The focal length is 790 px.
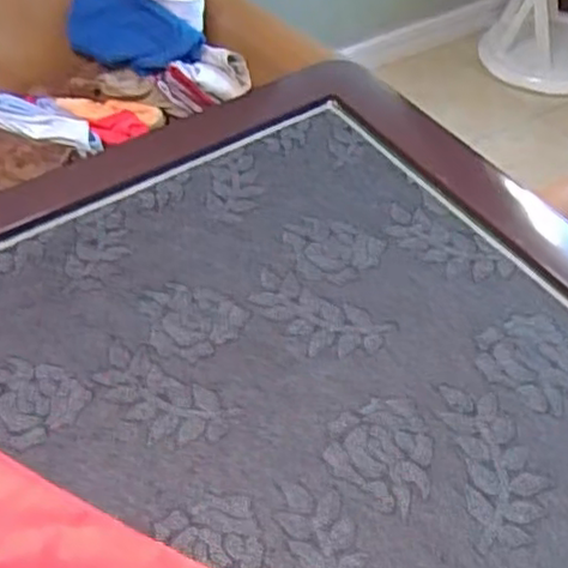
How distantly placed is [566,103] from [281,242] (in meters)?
1.651

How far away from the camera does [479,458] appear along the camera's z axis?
675mm

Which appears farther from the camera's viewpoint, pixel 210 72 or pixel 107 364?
pixel 210 72

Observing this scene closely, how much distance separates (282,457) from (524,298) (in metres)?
0.295

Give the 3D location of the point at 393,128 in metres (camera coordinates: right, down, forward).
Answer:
(0.136, -0.193, 0.979)

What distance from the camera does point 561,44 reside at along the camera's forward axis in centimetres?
235.1

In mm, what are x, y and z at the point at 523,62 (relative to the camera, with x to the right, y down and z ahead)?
(700, -647, 2313)

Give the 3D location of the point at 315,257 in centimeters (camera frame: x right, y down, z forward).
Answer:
(3.3, -2.8, 82.6)

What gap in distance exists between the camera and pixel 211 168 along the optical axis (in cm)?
90.5

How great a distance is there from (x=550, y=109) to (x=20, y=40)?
1.513m

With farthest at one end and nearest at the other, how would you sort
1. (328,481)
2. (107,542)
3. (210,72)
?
(210,72), (328,481), (107,542)

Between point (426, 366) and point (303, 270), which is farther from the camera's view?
point (303, 270)

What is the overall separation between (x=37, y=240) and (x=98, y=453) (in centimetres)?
27.5

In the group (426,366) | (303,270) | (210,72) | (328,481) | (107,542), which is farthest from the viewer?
(210,72)

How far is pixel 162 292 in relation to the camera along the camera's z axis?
31.24 inches

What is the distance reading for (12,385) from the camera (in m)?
0.724

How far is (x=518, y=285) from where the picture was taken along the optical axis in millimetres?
802

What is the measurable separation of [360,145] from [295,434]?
1.279 ft

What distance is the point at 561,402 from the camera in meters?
0.712

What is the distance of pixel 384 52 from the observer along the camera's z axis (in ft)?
7.521

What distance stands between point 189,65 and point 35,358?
716 millimetres

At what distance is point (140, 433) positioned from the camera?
2.259ft

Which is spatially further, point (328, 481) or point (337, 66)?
point (337, 66)
